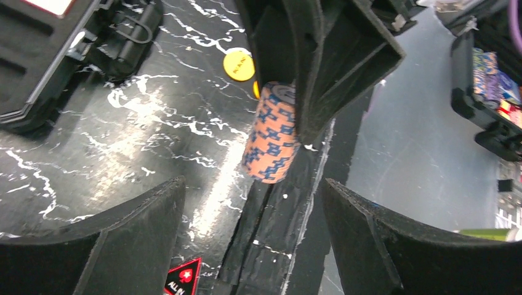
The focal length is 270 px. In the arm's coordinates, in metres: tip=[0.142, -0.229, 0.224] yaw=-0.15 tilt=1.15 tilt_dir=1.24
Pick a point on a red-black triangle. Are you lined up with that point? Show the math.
Red-black triangle: pixel (183, 275)
Spot straight below the gripper: (192, 200)
Offset right in the image: about -0.006 m
Offset up in the image: about -0.087 m
Image right, in the arm's axes = (cos(yaw), sin(yaw)) = (cos(-0.15), sin(-0.15)) = (0.989, -0.149)
Image up, in the arm's axes = (-sin(yaw), cos(yaw)) = (0.149, 0.989)
Move = offset right * image right + offset up * image up = -0.006 * (0.989, -0.149) + (-0.087) * (0.149, 0.989) = (-0.019, -0.085) m
New position = tip + move = (0.142, -0.229) + (-0.019, -0.085) = (0.123, -0.314) m
Distance to move = sqrt((-0.019)^2 + (-0.085)^2) = 0.087 m
Lined up (within 0.02 m)? 0.087 >= 0.02, so no
